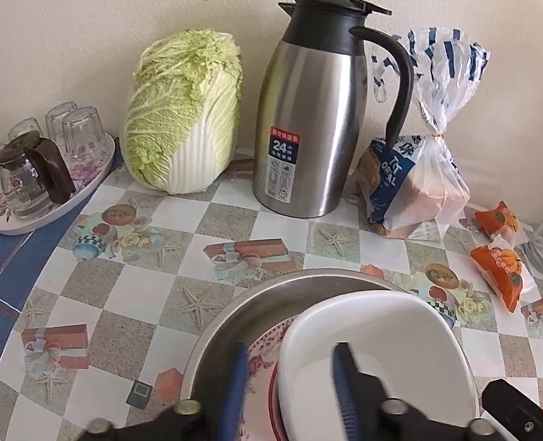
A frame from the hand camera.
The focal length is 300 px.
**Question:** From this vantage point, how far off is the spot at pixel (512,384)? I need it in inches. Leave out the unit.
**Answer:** 8.9

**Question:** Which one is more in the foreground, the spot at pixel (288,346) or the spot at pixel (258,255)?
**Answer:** spot at pixel (288,346)

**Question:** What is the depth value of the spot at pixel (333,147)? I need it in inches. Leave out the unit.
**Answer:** 12.9

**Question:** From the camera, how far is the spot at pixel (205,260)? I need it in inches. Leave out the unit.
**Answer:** 12.8

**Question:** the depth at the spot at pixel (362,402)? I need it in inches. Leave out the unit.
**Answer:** 3.0

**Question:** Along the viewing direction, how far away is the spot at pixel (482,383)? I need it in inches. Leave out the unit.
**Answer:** 9.2

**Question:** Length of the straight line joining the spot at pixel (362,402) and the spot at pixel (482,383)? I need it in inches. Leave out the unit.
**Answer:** 11.2

